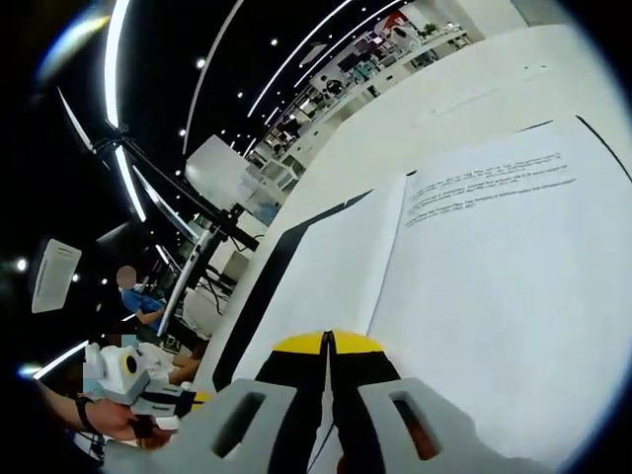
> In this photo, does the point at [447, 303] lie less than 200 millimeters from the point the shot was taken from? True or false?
True
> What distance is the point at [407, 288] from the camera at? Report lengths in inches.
4.6 inches
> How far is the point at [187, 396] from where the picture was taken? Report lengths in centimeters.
16.5 centimeters
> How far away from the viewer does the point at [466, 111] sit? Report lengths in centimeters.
18.2 centimeters
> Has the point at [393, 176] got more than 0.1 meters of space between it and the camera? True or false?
True
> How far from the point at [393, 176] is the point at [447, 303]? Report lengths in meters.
0.176 meters
